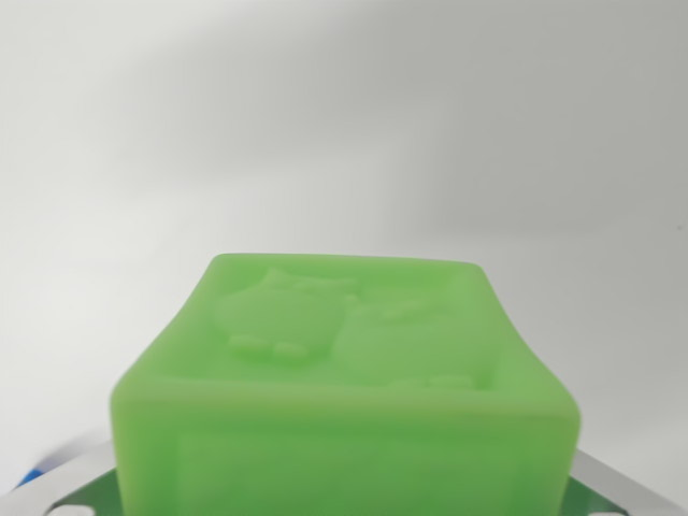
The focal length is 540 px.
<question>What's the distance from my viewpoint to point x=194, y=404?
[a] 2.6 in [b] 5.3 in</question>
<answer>[a]</answer>
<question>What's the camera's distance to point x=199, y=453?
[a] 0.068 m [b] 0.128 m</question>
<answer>[a]</answer>
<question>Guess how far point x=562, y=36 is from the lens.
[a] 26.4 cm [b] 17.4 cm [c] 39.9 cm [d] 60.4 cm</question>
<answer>[b]</answer>
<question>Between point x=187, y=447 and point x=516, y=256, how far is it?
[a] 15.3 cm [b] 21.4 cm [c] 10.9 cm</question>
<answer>[a]</answer>
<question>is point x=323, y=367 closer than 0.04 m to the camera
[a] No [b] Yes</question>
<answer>[a]</answer>
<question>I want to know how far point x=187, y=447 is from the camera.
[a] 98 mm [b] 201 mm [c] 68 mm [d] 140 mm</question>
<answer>[c]</answer>
